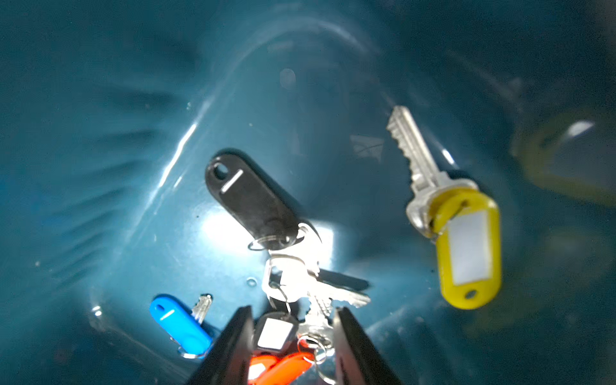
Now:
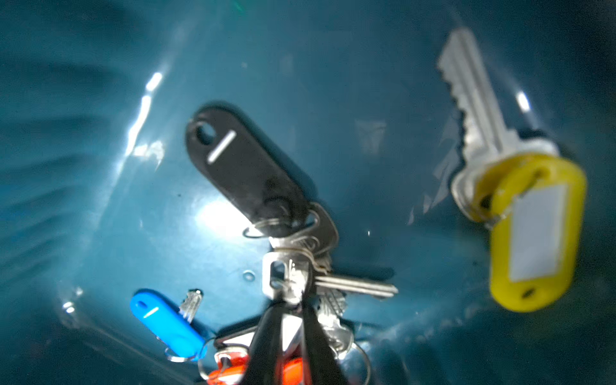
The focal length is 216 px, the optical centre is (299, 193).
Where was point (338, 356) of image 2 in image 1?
[326, 353]
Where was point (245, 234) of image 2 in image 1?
[250, 247]
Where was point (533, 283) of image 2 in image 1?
[472, 286]
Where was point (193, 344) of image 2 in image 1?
[203, 343]
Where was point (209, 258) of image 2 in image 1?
[219, 267]
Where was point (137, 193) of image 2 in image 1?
[163, 215]
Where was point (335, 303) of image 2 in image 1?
[322, 305]
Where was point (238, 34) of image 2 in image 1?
[247, 105]
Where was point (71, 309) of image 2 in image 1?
[99, 312]
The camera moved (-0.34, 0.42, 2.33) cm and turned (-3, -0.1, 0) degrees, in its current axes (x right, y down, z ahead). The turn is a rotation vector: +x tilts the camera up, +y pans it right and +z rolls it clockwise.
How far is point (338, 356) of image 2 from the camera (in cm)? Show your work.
Same point in image 1: (326, 353)
Lens distortion: small, but non-square pixels can throw off triangulation
Depth ≈ 10.8 cm
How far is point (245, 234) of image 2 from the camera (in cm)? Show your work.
Same point in image 1: (250, 247)
Lens distortion: small
Without the rotation = (250, 247) rotated by (3, 0.1, 0) degrees = (251, 235)
Shift in x = 251 - 245 = 6 px, too small to triangulate
Depth ≈ 9.1 cm
